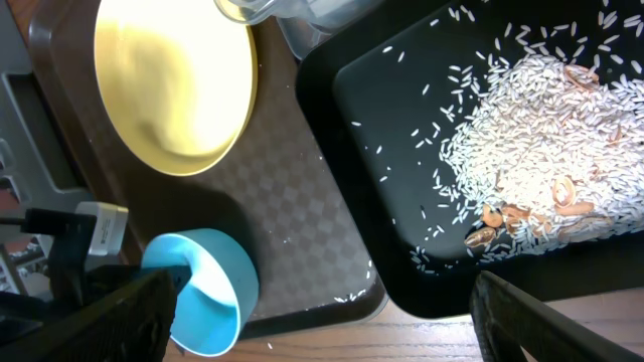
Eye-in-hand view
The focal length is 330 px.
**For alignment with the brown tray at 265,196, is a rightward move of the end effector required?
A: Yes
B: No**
B

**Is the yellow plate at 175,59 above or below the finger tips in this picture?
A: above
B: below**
A

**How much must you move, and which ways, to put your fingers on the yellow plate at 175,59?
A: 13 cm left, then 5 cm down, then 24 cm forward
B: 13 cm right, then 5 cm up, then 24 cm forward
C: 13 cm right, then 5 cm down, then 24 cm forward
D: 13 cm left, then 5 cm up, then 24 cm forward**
D

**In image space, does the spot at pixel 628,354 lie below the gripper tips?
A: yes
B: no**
A

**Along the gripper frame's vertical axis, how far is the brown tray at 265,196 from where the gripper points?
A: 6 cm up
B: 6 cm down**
B

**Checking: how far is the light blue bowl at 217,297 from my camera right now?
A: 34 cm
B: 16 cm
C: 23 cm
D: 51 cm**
A

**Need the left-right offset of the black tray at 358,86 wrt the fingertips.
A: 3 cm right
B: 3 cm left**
A

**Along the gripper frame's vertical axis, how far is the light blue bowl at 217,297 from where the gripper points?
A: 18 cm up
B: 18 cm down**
B

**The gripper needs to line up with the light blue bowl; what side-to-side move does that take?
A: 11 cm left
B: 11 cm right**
A

